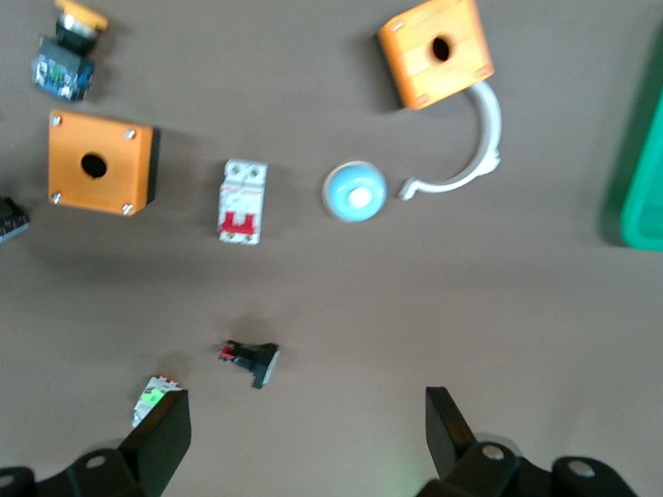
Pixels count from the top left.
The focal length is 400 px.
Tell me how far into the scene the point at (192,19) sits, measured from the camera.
About 14.6 in.
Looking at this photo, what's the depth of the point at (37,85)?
About 14.7 in.
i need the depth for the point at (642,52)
About 16.7 in.
